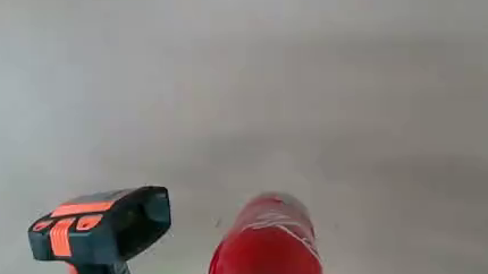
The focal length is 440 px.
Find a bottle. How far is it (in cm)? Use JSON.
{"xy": [266, 262], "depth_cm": 15.6}
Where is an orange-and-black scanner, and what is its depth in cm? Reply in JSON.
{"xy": [97, 231], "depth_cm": 33.5}
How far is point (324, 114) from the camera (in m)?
0.539
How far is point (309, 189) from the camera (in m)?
0.585
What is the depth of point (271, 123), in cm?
58.2
